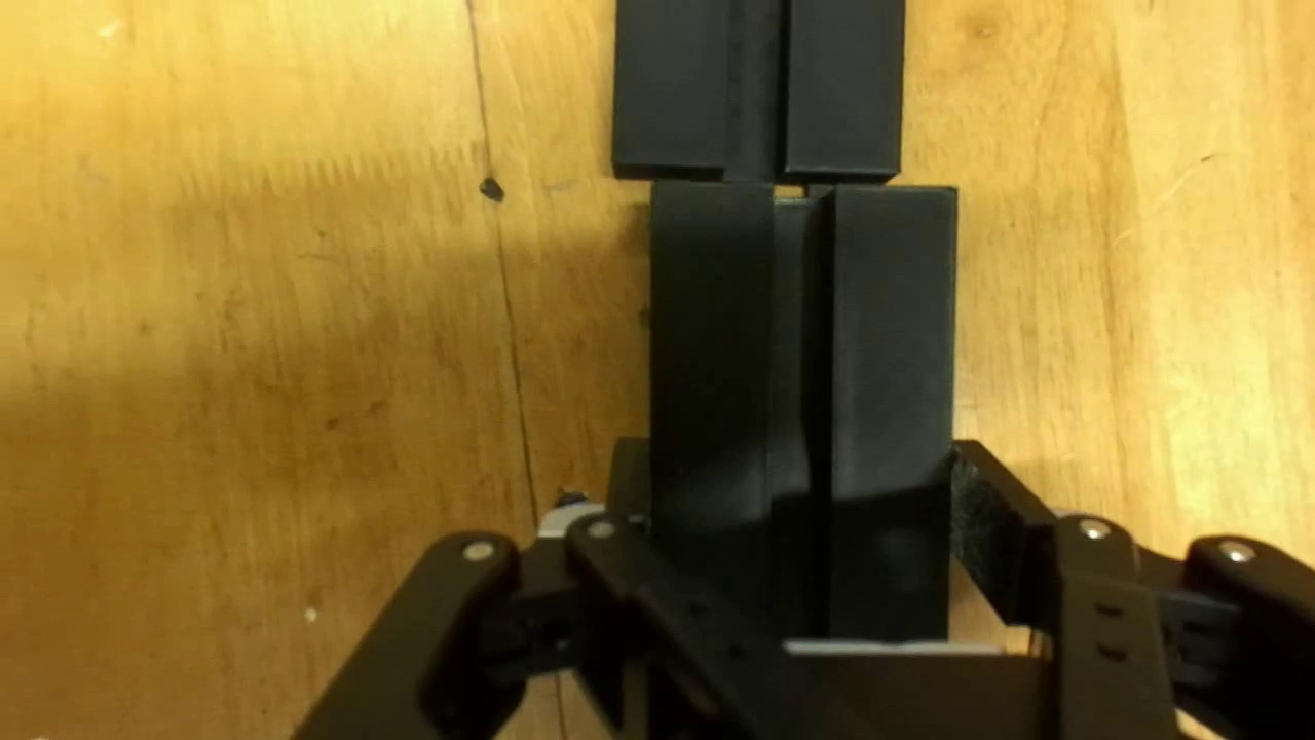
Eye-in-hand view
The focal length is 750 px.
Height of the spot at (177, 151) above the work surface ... 0 mm
